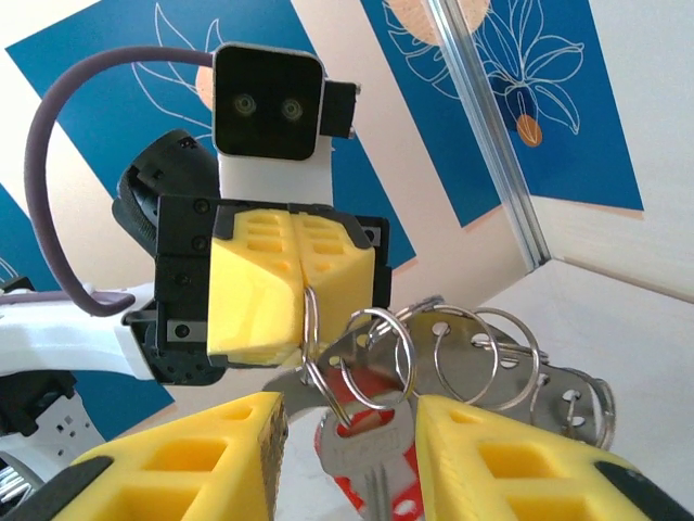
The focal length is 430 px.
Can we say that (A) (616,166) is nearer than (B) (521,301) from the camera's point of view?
Yes

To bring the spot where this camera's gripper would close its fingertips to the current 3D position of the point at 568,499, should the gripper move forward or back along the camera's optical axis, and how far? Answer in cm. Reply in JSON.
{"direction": "back", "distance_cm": 3.6}

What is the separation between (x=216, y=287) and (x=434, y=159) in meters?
0.744

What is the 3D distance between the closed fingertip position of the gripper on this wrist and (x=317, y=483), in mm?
609

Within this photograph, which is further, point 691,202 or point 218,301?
point 691,202

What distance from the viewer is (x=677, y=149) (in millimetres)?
505

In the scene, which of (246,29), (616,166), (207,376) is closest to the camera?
(207,376)

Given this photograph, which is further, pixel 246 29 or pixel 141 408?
pixel 141 408

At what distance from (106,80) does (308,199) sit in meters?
0.631

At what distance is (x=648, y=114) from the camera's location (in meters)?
0.514

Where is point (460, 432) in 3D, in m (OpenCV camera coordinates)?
(0.020, 0.029, 0.072)

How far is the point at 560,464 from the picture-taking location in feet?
0.208

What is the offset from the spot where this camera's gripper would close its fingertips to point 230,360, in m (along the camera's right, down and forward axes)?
(-0.034, -0.005, 0.029)

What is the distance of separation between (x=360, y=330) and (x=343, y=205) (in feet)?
2.176

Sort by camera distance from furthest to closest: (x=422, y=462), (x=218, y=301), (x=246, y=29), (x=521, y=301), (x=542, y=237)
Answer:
(x=542, y=237)
(x=521, y=301)
(x=246, y=29)
(x=218, y=301)
(x=422, y=462)

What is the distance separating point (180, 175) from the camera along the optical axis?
239mm

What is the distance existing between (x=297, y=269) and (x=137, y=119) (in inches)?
26.92

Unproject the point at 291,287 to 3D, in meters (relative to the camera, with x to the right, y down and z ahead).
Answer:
(-0.013, 0.006, 0.104)

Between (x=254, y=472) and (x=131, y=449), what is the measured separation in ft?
0.064

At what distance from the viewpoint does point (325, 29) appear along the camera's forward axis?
0.711 m

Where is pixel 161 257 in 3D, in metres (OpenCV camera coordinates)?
(-0.073, -0.001, 0.170)

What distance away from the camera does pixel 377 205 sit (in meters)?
0.800

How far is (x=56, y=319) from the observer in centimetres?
31.6

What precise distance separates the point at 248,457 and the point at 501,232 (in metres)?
0.884

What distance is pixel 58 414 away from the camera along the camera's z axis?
1.358 feet

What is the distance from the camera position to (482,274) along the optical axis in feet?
2.918

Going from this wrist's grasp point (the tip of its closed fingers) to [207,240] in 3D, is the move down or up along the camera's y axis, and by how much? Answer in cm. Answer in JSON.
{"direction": "up", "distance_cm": 4.2}
